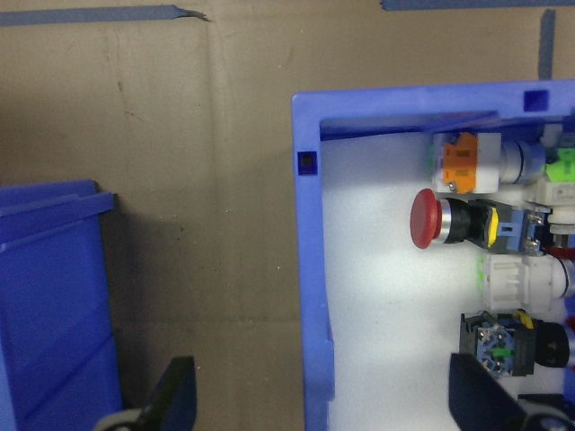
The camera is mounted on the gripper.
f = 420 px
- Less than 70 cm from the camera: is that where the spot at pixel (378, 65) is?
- yes
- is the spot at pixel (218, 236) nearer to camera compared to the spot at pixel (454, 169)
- no
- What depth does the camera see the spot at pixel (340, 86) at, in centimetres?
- The spot at pixel (340, 86) sits about 29.4 cm away.
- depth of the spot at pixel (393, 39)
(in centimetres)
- Around 28.7 cm.
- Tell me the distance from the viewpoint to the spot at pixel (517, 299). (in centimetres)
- About 27.6 cm from the camera.
